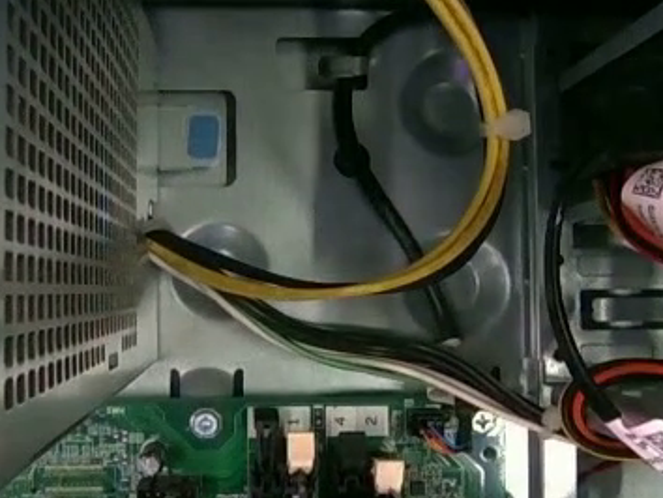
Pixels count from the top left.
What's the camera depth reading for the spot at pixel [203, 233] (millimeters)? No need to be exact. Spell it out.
two hundred five millimetres
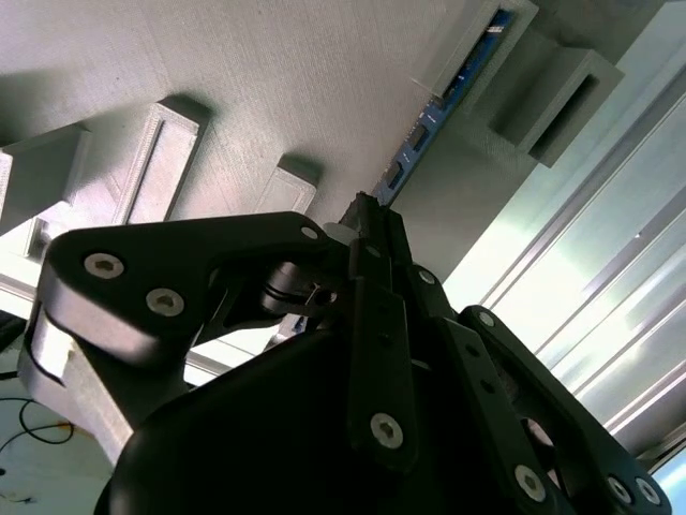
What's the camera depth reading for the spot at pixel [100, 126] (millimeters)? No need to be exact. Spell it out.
one hundred sixty millimetres
